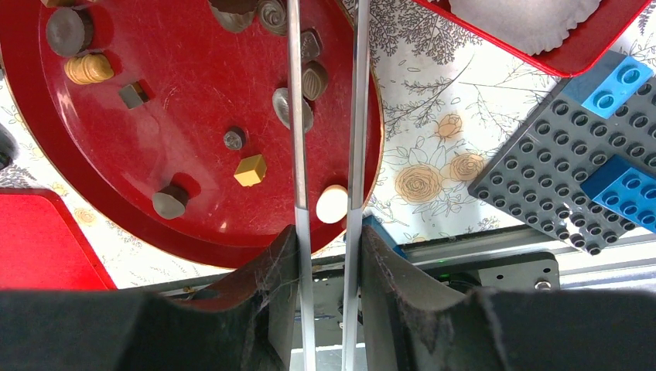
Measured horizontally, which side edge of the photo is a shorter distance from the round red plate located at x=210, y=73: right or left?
Left
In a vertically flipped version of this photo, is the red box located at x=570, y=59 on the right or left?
Right
